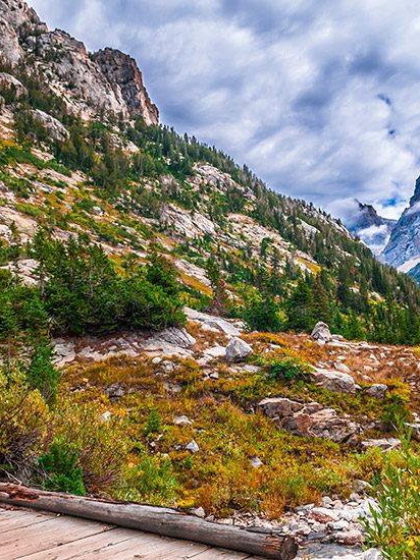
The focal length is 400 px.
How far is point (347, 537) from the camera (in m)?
5.07
